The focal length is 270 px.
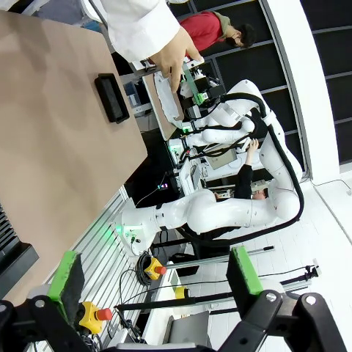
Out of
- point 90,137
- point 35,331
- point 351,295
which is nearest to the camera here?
point 35,331

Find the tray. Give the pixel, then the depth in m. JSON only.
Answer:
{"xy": [112, 97], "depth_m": 0.951}

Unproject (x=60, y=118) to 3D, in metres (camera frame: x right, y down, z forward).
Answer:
(-0.294, -0.150, 0.632)

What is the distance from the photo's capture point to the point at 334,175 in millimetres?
4632

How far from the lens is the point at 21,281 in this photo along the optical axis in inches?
15.38

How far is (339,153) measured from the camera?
15.200 ft

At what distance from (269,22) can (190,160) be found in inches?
129.50

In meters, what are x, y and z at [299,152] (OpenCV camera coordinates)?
(2.501, -0.483, 4.971)

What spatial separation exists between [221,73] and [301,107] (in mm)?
1569

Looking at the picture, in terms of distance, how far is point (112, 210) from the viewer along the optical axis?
1.04m

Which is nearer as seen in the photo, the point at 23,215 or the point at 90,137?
the point at 23,215

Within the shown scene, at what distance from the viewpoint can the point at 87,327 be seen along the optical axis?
2.086 feet

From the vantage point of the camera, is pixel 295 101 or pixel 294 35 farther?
pixel 295 101

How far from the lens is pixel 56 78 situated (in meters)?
0.64

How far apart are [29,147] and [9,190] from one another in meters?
0.12

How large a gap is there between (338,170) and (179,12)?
165.43 inches

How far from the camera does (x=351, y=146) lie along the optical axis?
452.8cm

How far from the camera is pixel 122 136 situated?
972 millimetres
